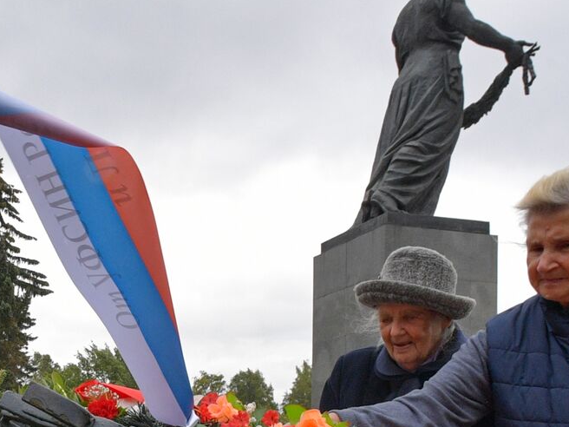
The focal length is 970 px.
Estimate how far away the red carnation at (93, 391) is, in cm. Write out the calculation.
Endpoints: (74, 393), (108, 387)
True size ≈ 6.5 cm
Apparent size = √((108 - 74)² + (393 - 387)²) = 35 px
Distance from the camera = focal length · true size / apparent size = 970 · 6.5 / 35 = 180.1 cm
